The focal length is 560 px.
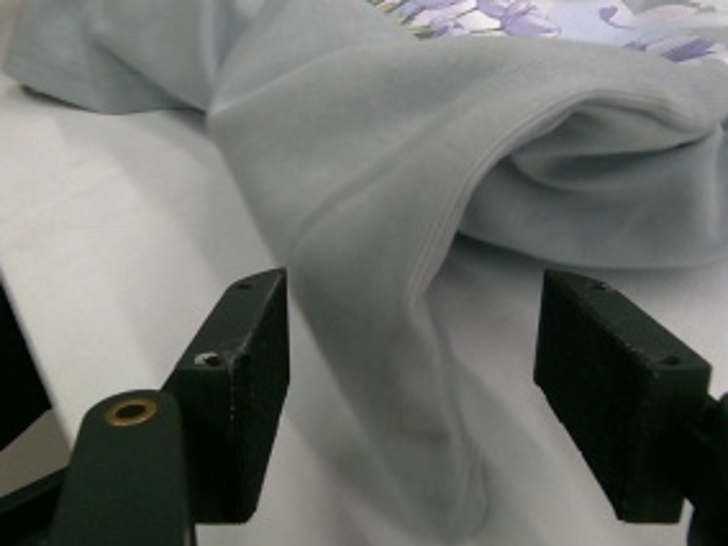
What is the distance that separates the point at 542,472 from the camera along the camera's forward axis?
0.112 metres

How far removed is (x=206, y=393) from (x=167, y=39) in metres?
0.208

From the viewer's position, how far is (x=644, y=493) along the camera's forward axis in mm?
73

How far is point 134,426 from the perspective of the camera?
0.209ft

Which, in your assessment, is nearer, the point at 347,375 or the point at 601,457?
the point at 601,457

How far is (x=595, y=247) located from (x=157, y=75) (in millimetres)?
198

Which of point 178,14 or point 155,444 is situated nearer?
point 155,444

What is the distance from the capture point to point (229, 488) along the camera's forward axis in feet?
0.228

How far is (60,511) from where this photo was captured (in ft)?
0.173

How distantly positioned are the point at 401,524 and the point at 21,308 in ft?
0.433

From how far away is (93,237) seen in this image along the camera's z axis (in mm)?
189

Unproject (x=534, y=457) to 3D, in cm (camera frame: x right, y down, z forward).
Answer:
(3.5, 3.8, 11.5)

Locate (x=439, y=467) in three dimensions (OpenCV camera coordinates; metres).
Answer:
(0.013, 0.033, 0.093)

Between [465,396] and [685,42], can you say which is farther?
[685,42]

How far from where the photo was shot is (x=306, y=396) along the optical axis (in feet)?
0.386

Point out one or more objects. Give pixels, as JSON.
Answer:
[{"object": "T-shirt", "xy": [537, 139]}]

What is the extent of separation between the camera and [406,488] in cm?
9.6

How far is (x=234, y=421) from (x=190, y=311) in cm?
9.4
